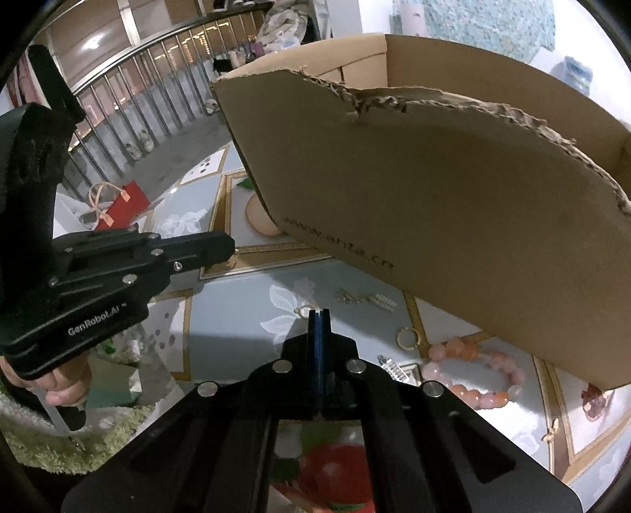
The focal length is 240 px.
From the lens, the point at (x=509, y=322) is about 9cm away.
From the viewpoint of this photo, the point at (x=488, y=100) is 16cm away.
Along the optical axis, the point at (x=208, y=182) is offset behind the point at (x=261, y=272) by 7cm.
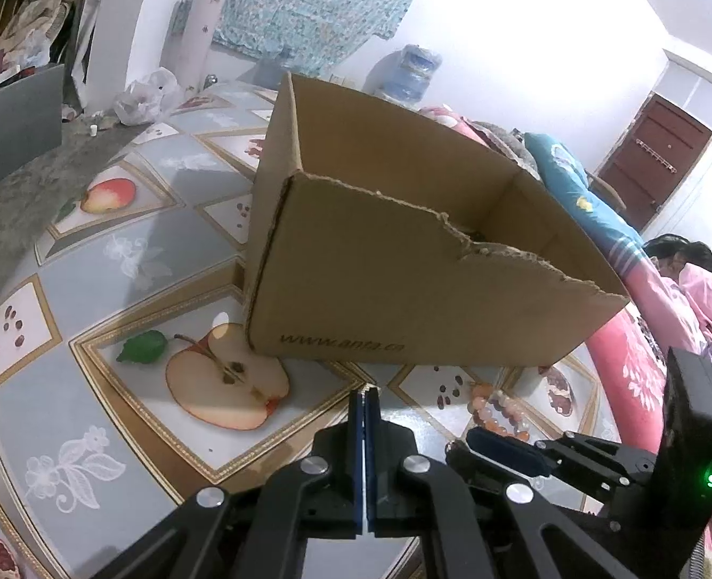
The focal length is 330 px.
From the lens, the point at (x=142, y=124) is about 120cm away.
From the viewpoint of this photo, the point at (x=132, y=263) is 18cm away.
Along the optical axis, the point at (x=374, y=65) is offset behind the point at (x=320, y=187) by 166cm.
